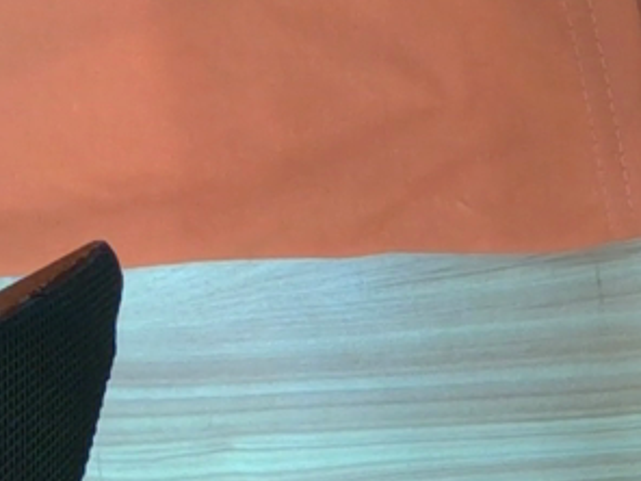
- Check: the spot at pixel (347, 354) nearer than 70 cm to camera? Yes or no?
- Yes.
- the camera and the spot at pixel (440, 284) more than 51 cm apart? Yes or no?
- No.
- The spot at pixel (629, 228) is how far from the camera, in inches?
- 9.3 in.
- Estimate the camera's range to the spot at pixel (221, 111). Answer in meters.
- 0.277 m.
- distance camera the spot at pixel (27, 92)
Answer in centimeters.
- 29.4 cm.
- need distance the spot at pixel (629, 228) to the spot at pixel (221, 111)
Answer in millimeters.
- 121 mm.
